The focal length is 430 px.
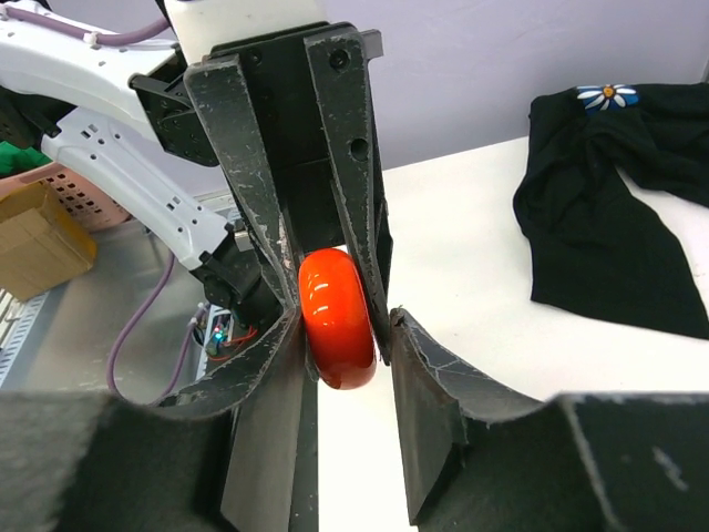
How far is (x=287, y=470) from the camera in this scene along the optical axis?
98 mm

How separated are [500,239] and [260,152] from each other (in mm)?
493

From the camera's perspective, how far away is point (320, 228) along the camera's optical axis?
0.694 feet

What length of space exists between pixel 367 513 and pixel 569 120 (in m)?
0.574

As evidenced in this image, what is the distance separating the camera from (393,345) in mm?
134

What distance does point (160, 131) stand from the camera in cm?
29.4

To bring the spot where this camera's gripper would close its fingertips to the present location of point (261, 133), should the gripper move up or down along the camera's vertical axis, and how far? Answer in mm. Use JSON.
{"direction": "up", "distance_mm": 68}

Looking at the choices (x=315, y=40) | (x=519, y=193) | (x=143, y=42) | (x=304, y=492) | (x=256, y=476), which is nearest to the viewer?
(x=256, y=476)

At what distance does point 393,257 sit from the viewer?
0.623 metres

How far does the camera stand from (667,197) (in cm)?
56.8

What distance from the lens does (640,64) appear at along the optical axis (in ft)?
2.258

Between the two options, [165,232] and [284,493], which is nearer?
[284,493]

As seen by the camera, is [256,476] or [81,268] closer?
[256,476]

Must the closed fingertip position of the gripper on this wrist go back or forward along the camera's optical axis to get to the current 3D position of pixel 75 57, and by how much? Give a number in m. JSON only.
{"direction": "forward", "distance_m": 0.164}

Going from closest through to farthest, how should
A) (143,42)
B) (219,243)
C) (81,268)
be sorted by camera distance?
(143,42) < (219,243) < (81,268)

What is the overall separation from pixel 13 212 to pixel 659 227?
38.96 inches

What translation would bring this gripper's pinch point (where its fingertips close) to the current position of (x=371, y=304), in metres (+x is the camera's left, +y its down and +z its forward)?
(-0.008, -0.003, 0.011)

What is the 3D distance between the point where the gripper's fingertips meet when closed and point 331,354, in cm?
2.2

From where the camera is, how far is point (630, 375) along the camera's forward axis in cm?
44.1

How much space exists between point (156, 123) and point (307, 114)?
16.6 cm

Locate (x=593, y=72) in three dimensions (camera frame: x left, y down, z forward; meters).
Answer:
(-0.388, -0.316, 0.696)

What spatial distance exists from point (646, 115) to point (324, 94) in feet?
2.080

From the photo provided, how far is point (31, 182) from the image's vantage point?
2.402 ft

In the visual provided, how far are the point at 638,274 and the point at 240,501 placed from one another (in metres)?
0.553

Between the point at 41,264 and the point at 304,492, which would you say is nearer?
the point at 304,492

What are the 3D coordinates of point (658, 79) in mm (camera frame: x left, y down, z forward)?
(-504, -311, 708)

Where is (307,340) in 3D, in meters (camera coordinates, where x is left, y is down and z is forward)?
(0.015, 0.023, 0.135)
